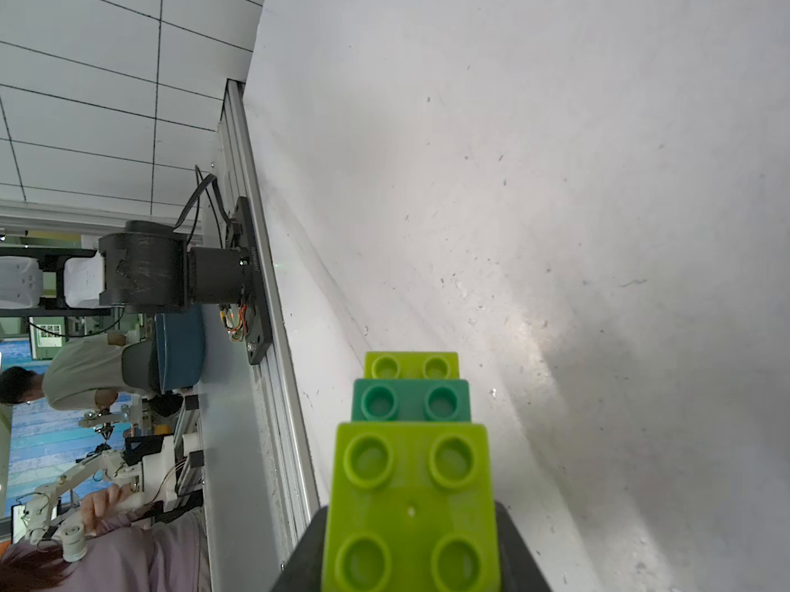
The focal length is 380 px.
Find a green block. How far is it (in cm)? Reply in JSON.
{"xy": [409, 567], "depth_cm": 7.2}
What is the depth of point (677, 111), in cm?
11.0
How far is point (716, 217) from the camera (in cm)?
10.3
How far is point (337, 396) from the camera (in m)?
0.29
